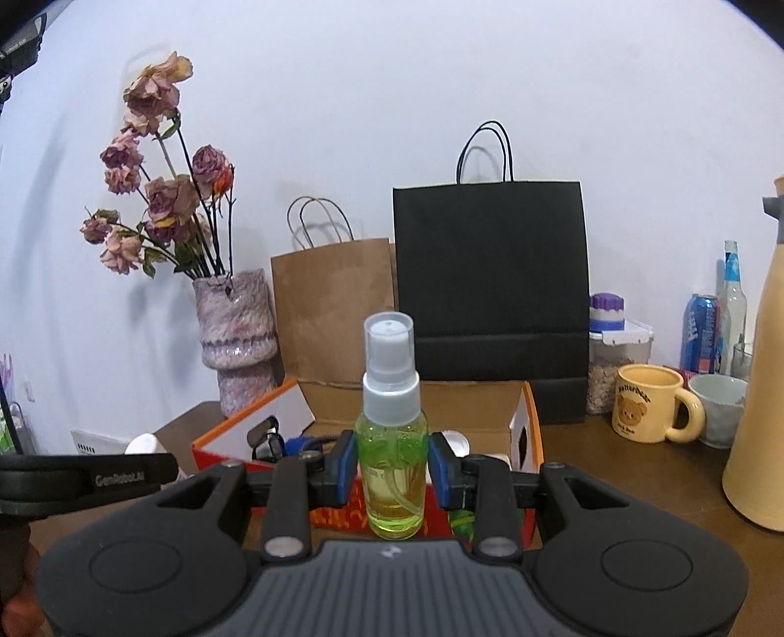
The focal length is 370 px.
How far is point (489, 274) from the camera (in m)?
0.450
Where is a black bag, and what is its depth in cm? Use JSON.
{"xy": [494, 259], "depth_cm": 44.5}
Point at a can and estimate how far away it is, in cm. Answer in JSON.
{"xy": [700, 355], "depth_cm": 46.6}
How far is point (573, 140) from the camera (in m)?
0.473
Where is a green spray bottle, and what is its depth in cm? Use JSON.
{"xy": [390, 423], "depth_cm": 12.7}
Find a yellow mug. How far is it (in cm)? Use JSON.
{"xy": [649, 392], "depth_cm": 36.0}
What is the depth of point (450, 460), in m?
0.110
